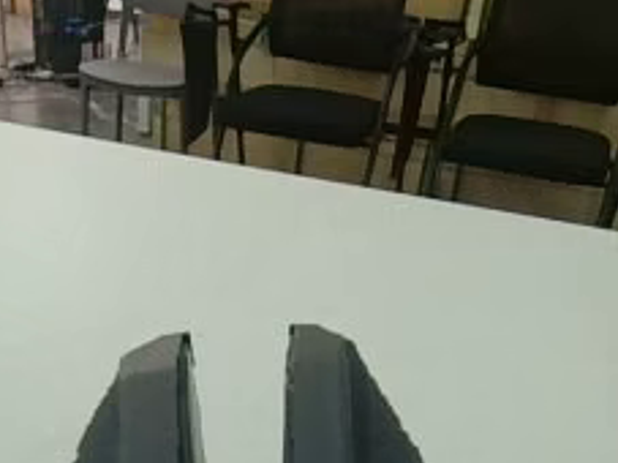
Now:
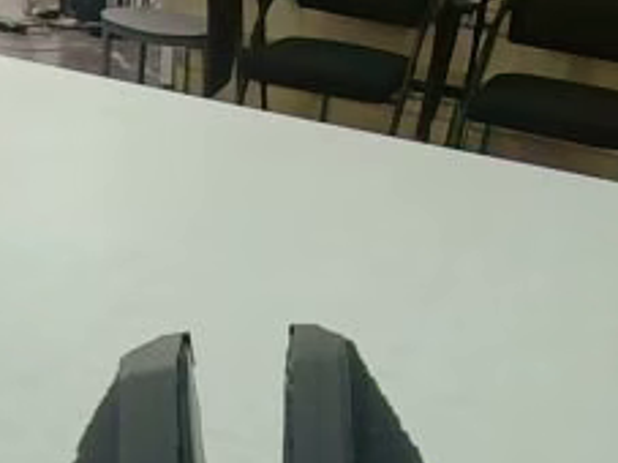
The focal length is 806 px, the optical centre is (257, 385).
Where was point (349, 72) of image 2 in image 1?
[323, 117]
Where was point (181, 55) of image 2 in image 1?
[157, 104]
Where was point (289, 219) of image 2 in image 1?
[274, 270]
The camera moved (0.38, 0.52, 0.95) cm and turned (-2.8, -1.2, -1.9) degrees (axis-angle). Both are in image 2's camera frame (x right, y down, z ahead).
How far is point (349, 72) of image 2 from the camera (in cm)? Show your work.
In image 1: (323, 117)
Lens distortion: small
Corrected for the turn = (323, 117) rotated by (2.8, 1.2, 1.9) degrees = (351, 75)
Disparity in y = 75 - 72 = 3 px, too small to triangulate
Estimated depth ≈ 232.5 cm
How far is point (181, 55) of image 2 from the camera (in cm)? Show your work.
In image 1: (157, 104)
Lens distortion: small
Corrected for the turn = (157, 104) rotated by (2.8, 1.2, 1.9) degrees = (183, 57)
Disparity in x = 183 - 181 = 2 px, too small to triangulate
Estimated depth ≈ 280.8 cm
